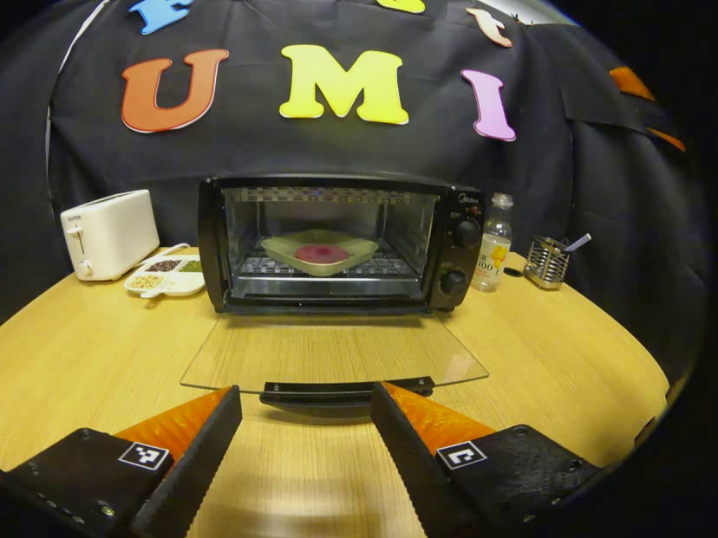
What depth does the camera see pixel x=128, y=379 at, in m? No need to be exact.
approx. 0.19 m
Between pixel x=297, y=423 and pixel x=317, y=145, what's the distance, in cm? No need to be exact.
approx. 68 cm
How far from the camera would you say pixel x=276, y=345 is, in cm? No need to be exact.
approx. 29 cm
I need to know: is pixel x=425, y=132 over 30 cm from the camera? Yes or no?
yes
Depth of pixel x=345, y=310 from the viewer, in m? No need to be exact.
approx. 0.33 m
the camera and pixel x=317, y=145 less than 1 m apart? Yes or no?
yes
